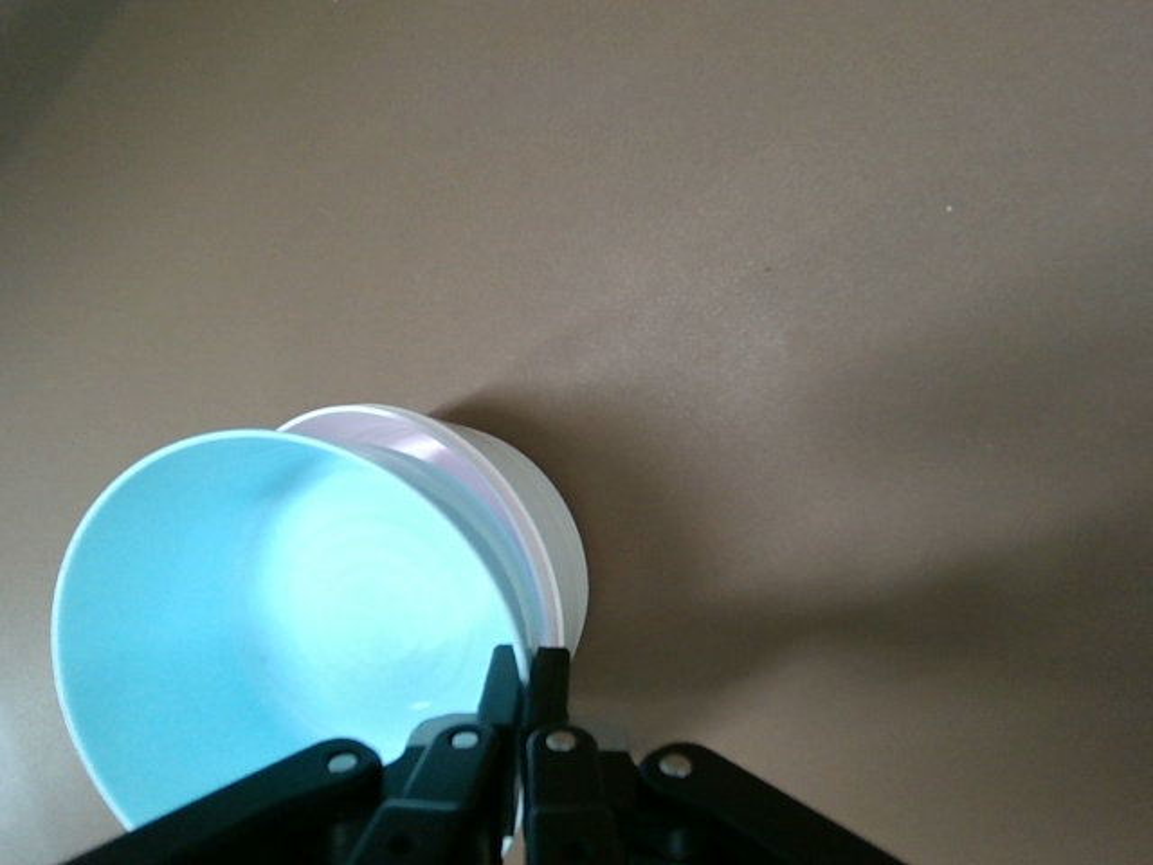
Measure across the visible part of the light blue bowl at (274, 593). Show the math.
Physical size: about 11.1 cm
Edge pixels: (55, 661), (511, 540)
Size in the image = sqrt((511 - 55)^2 + (661 - 540)^2) = 472 px
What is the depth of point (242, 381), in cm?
27.8
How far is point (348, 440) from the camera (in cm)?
21.9
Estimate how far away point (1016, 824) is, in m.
0.182
